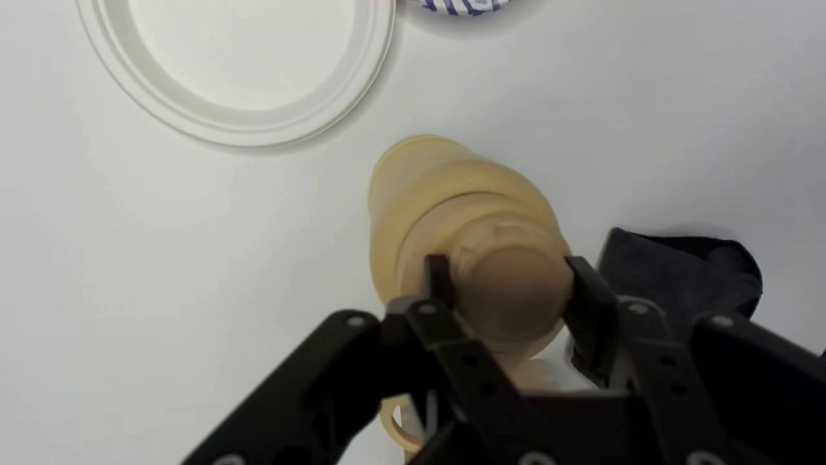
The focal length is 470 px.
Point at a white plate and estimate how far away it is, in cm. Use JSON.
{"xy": [250, 72], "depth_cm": 36.5}
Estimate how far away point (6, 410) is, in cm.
42.2
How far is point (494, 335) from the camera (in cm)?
15.7
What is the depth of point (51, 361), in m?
0.41
